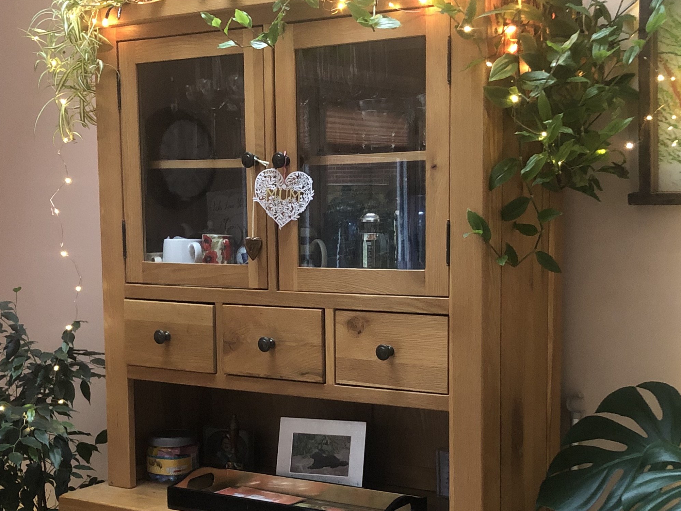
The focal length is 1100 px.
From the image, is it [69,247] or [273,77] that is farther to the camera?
[69,247]

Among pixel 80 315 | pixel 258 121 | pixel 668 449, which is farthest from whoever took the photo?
pixel 80 315

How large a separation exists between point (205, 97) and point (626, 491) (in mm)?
1153

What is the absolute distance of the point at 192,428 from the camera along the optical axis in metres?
2.67

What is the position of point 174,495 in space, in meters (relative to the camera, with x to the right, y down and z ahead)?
(-0.35, 0.50, 2.29)

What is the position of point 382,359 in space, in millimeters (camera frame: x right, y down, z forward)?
(78, 197, 2070)

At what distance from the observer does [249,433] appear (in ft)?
8.48

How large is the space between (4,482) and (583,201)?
1.49 metres

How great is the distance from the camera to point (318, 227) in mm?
2155

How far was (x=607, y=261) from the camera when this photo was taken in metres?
2.22

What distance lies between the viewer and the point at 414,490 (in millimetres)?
2385

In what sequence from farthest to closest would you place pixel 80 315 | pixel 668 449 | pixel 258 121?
pixel 80 315 → pixel 258 121 → pixel 668 449

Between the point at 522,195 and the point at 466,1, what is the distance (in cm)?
37

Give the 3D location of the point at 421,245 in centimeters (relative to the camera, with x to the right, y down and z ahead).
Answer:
(15, -2, 203)

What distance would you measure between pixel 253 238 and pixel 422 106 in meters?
0.44

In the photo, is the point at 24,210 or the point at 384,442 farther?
the point at 24,210

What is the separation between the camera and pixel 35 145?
3.12 metres

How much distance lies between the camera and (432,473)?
2.36 meters

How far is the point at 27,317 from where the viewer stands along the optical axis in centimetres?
318

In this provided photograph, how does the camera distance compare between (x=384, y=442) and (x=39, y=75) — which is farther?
(x=39, y=75)

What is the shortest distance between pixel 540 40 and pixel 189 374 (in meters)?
0.99

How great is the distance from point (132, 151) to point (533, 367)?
960mm

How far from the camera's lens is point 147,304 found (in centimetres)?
239
